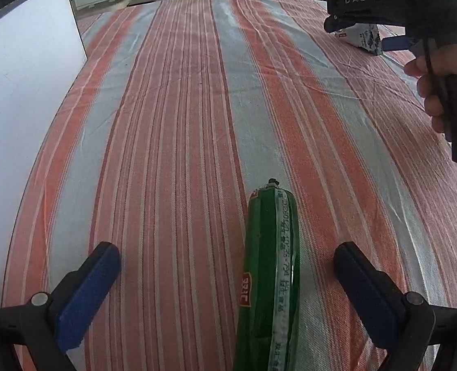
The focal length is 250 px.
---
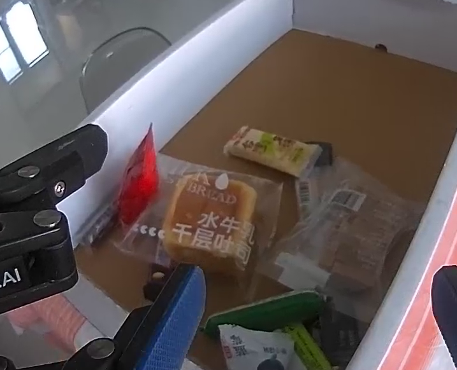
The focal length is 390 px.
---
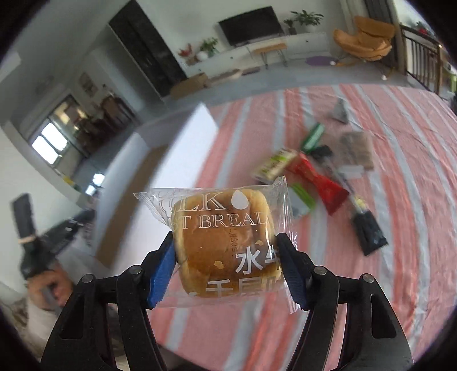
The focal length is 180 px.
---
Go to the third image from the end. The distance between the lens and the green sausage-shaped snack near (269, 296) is 3.2in.
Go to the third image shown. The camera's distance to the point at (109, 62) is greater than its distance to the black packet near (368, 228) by 95.3in.
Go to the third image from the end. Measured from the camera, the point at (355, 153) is 5.7in away.
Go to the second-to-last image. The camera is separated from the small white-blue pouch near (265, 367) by 9.1in.
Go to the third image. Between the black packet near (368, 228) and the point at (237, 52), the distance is 109.6in.
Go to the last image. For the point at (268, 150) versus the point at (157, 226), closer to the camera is the point at (157, 226).
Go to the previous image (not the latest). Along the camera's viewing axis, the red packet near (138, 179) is 12.4in out.
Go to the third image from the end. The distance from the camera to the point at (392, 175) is 5.4in.
